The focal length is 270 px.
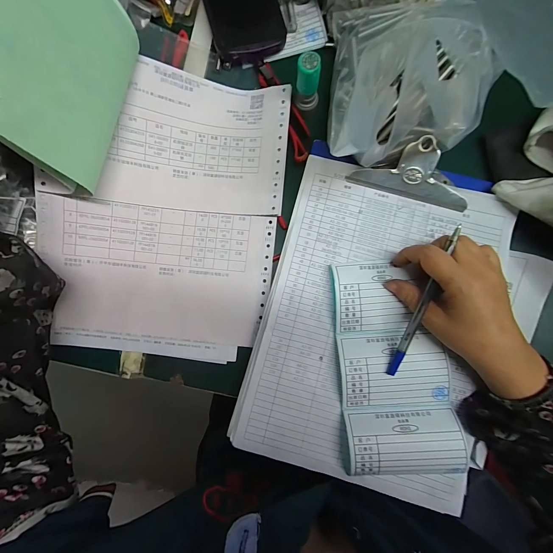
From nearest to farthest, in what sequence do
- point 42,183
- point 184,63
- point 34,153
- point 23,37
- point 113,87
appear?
point 23,37
point 34,153
point 113,87
point 42,183
point 184,63

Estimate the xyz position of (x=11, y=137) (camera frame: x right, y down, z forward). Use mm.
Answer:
(-172, -91, 175)

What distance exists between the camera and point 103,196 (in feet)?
0.905

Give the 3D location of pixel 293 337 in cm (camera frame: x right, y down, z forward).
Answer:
(1.6, 5.9, 25.9)

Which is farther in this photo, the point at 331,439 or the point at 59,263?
the point at 59,263

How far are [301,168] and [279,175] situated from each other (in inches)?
0.97

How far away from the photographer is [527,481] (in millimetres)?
219

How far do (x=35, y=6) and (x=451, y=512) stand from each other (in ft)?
1.600

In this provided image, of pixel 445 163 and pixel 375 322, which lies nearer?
pixel 375 322

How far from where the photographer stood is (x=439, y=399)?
0.249m

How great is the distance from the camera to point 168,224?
0.956 ft

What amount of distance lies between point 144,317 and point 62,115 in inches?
7.22

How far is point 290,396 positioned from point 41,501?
19.6cm

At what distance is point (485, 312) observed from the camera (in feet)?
0.680

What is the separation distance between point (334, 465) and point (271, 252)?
210 mm

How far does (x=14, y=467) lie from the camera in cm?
19.9

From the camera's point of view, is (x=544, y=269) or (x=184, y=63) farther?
(x=184, y=63)

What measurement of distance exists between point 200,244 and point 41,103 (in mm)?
156

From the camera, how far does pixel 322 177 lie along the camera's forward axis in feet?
0.914

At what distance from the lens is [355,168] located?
275mm

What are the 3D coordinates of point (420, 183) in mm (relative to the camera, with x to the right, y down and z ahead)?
(141, -92, 265)

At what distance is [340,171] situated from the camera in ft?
0.910

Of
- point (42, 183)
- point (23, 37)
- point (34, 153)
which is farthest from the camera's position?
point (42, 183)
